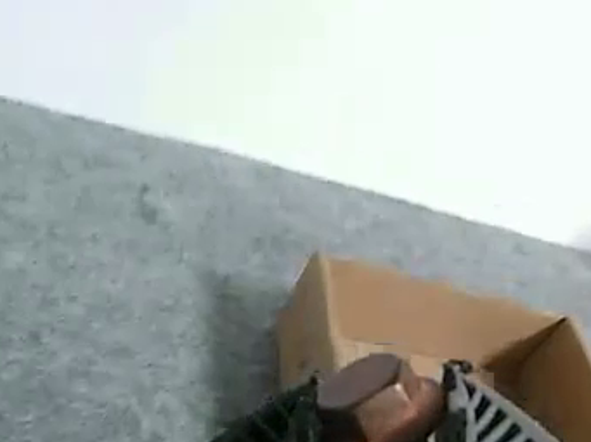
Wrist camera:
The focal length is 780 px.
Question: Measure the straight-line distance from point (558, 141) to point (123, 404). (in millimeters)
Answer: 366

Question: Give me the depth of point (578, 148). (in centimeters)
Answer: 55.3

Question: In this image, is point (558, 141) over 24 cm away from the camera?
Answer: Yes.

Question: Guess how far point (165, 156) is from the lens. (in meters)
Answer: 0.471

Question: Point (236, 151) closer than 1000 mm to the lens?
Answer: Yes.

